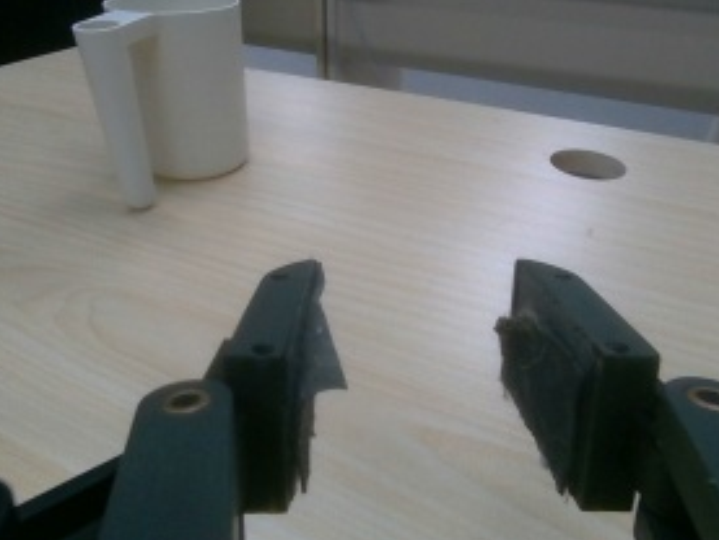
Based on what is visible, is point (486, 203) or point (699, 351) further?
point (486, 203)

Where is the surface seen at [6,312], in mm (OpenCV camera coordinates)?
(-154, 19, 247)

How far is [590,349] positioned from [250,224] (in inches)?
10.08

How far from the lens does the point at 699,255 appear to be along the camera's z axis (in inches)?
11.44

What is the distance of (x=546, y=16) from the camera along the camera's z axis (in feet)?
4.790

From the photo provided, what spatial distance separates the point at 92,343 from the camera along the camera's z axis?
23.2cm

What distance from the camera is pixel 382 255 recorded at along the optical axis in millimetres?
287

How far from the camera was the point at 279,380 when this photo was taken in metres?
0.073

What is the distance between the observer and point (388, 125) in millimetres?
435

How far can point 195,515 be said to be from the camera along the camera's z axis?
2.04 inches

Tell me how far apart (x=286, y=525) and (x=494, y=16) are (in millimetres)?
1592

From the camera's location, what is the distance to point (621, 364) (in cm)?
7.1

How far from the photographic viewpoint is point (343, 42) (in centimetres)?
173.5

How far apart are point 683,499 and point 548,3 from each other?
1.620 meters

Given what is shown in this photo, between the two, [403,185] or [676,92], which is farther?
[676,92]

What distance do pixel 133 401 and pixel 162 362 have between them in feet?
0.068

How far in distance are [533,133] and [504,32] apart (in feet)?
4.117

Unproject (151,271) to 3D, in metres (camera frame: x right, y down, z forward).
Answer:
(-0.100, 0.001, 0.274)

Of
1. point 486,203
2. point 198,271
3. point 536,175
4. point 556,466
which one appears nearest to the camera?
point 556,466

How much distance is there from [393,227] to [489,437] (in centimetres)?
14.3

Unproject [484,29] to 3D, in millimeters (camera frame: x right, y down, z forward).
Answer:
(344, -662, 1543)

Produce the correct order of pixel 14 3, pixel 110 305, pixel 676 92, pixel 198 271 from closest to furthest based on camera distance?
1. pixel 110 305
2. pixel 198 271
3. pixel 14 3
4. pixel 676 92

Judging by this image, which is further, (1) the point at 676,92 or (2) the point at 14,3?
(1) the point at 676,92
